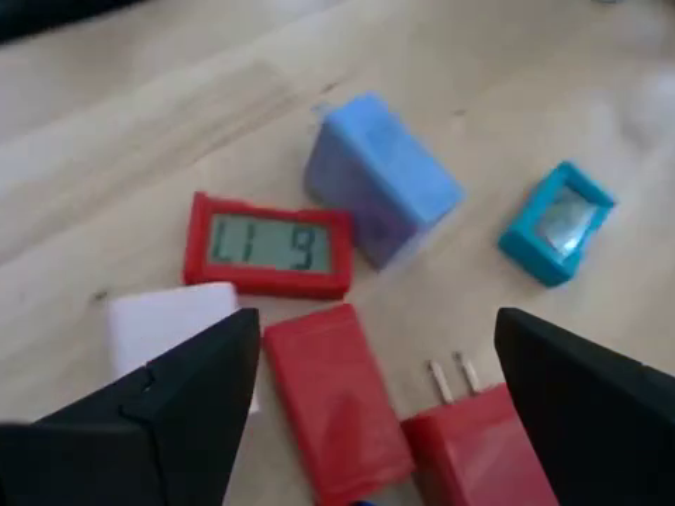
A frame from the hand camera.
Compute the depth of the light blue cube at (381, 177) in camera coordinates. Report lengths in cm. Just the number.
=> 16.1
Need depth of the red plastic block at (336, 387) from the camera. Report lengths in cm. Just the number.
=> 15.3
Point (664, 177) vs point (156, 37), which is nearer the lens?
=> point (156, 37)
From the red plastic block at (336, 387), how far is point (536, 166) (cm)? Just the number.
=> 17.0
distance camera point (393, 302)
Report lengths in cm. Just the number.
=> 18.9
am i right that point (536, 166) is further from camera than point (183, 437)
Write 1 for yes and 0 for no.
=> 1
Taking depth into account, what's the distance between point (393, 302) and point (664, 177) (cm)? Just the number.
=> 20.4
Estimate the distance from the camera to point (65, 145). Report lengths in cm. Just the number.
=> 18.1
